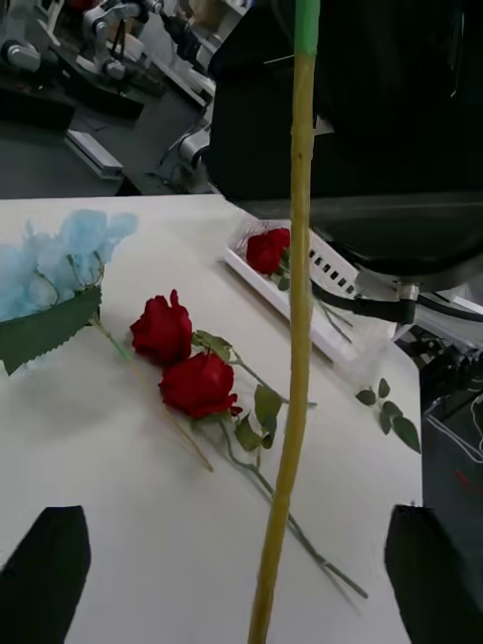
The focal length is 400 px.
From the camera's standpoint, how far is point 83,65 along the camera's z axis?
10.728 feet

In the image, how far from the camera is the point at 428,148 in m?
0.104

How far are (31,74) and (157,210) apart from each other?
2.339 meters

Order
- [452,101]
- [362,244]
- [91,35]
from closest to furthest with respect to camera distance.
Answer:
[452,101]
[362,244]
[91,35]

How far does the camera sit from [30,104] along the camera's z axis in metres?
2.268

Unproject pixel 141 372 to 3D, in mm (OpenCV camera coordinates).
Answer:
(-111, 57, 447)

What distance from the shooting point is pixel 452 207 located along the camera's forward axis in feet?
0.354

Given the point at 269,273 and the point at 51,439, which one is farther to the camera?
the point at 269,273

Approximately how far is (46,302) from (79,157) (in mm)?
2533

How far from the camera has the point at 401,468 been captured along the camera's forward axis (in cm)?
63.0

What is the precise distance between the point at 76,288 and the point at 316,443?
37.6 centimetres

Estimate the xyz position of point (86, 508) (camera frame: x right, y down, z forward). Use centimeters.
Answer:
(-12.1, 14.7, 30.9)

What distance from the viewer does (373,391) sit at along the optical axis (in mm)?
751

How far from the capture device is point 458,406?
128.46 inches

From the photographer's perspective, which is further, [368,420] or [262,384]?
[368,420]

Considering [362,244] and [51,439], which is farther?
[51,439]

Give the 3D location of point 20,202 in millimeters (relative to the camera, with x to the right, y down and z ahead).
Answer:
(-302, -166, 541)

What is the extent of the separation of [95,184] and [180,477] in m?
2.354

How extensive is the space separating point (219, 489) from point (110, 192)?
2340 millimetres

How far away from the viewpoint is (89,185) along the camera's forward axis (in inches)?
91.00

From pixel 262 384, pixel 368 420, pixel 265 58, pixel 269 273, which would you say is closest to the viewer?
pixel 265 58

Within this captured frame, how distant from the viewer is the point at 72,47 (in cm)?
383.6

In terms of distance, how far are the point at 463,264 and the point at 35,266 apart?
12.11 inches
